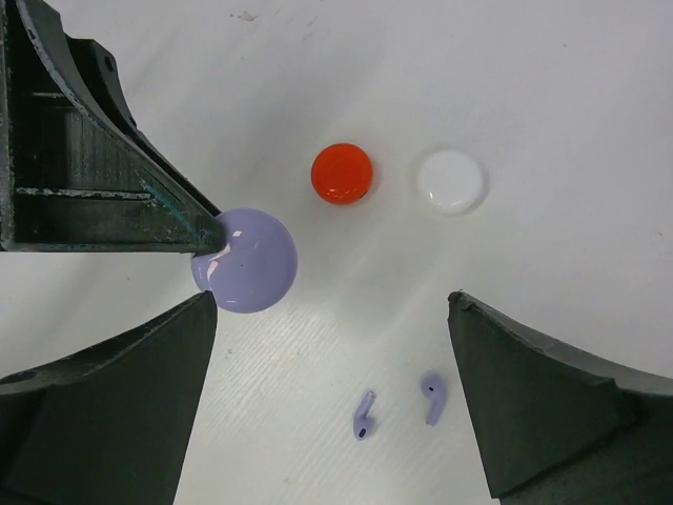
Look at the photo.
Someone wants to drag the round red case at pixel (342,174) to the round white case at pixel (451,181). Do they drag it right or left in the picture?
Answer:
right
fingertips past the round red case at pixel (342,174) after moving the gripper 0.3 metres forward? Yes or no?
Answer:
yes
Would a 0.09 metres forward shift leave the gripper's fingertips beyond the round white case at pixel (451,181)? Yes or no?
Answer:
no
